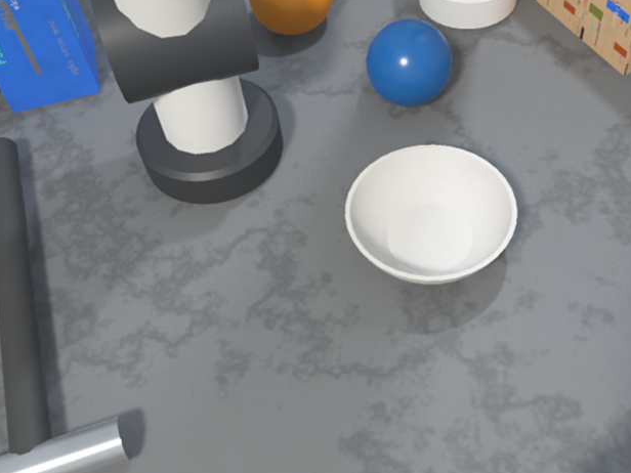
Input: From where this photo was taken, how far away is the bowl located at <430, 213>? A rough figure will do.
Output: The depth is 0.57 m.
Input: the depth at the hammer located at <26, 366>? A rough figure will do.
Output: Looks like 0.51 m.
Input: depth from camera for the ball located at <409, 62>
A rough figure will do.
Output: 0.59 m from the camera.
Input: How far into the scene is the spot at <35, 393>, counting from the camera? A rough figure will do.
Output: I'd estimate 0.50 m.
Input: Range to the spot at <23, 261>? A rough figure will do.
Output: Around 0.56 m.
